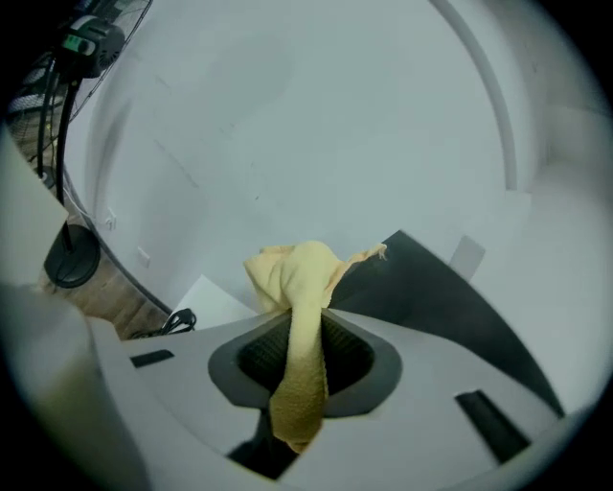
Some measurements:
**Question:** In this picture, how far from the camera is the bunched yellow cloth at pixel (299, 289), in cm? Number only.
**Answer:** 10.6

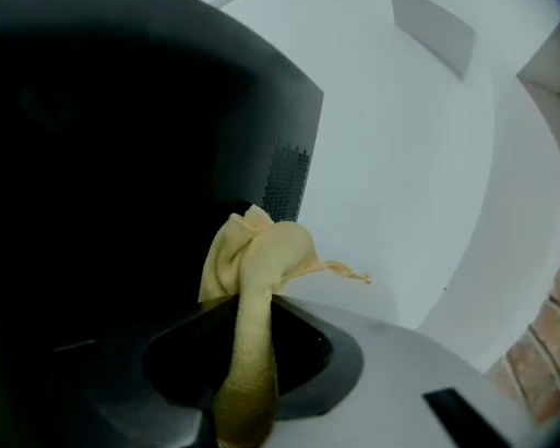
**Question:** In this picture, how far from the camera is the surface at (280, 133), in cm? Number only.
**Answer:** 11.5

